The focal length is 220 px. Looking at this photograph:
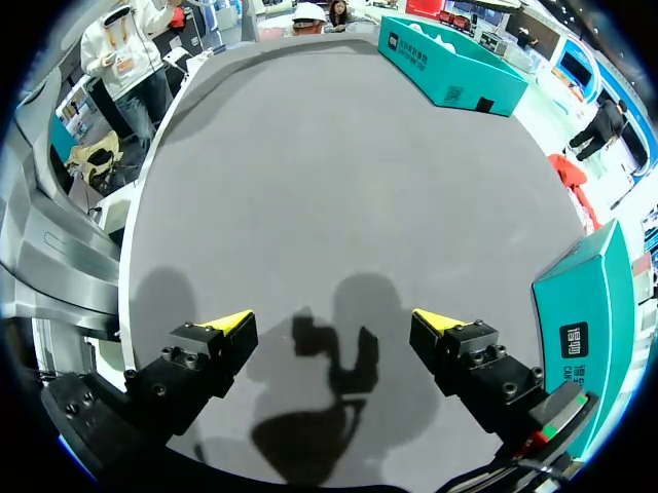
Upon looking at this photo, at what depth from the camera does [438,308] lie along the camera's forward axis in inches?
8.76

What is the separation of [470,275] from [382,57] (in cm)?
64.8

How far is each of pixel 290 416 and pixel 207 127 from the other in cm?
49.3

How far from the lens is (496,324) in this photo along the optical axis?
21.0cm

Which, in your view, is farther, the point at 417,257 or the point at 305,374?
the point at 417,257

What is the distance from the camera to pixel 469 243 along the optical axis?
0.254 metres

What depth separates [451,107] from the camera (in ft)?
1.255

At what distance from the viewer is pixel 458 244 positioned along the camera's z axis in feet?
0.830

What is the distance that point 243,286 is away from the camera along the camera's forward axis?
0.232 metres

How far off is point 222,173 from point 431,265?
1.057 feet

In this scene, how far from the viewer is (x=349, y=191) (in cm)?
28.1

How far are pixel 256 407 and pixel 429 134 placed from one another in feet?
1.581

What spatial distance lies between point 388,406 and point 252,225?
27.0 cm

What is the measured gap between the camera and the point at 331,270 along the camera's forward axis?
0.241 meters

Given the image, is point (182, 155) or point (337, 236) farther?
point (182, 155)

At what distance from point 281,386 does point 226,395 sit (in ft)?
0.236

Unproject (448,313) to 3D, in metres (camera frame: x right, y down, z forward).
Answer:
(0.136, 0.092, 0.220)

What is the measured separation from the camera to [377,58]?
47.8 centimetres

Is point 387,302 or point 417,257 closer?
point 387,302

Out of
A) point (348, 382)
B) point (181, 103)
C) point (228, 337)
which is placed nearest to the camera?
point (228, 337)

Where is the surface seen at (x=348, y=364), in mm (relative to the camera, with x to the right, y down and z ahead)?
(15, 135, 200)

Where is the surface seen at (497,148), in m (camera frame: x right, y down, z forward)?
(0.345, -0.185, 0.337)

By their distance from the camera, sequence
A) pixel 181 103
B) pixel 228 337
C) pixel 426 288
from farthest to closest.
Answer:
pixel 181 103, pixel 426 288, pixel 228 337
